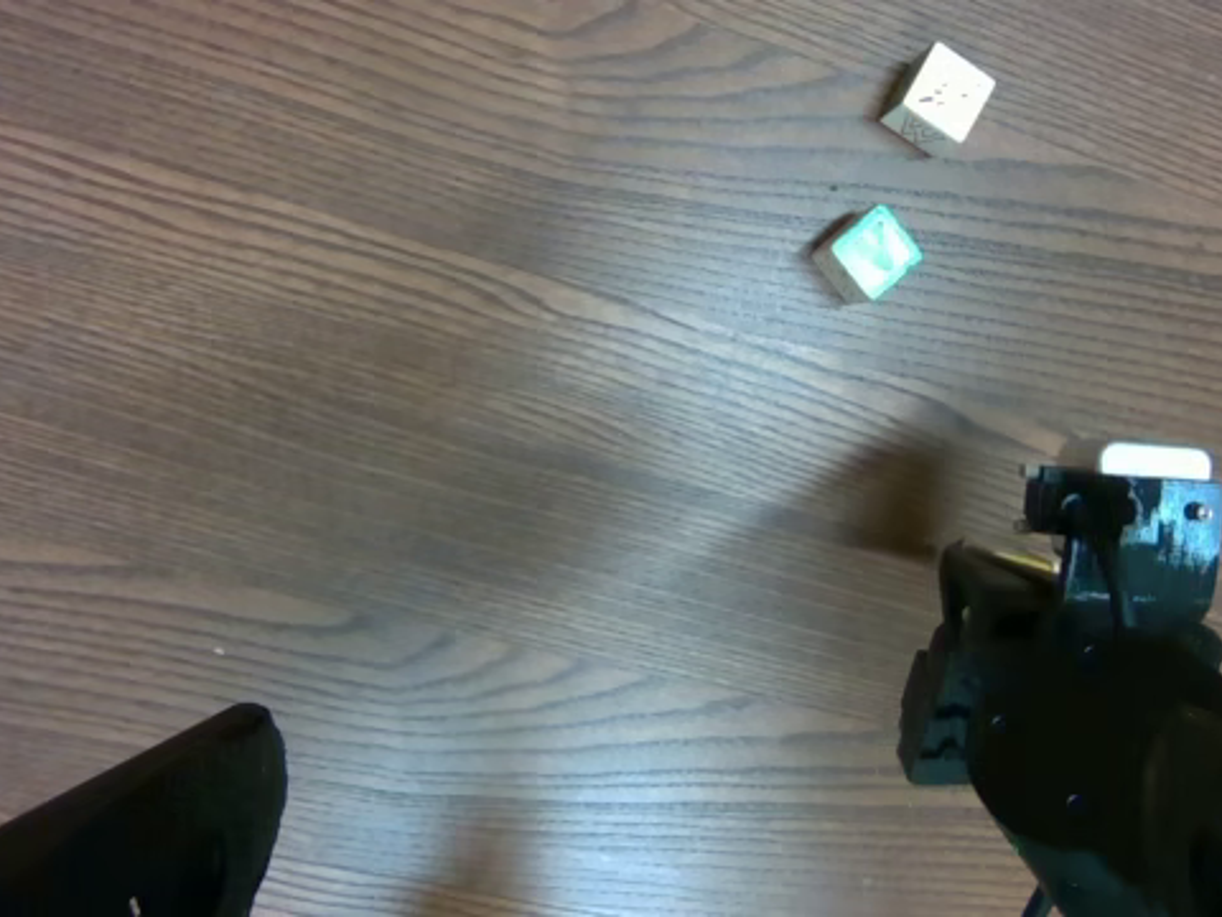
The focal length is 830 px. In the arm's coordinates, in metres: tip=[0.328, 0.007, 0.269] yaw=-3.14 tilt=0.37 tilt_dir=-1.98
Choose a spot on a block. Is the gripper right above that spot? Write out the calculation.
Block: pixel (945, 90)
Where the gripper would land: (604, 463)
Offset right in the picture ≈ 0.138 m
Offset up in the picture ≈ 0.157 m
Picture right, in the arm's axes = (cos(yaw), sin(yaw)) = (cos(-3.14), sin(-3.14)) = (-1.000, -0.002)
Picture up, in the arm's axes = (-sin(yaw), cos(yaw)) = (0.002, -1.000)
Move = offset right × picture right + offset up × picture up = 0.138 × (-1.000, -0.002) + 0.157 × (0.002, -1.000) = (-0.138, -0.157) m
New position = tip + move = (0.328, 0.007) + (-0.138, -0.157) = (0.190, -0.150) m
Distance to move = √((-0.138)² + (-0.157)²) = 0.209 m
Lined up (within 0.02 m)? 0.209 ≥ 0.02, so no
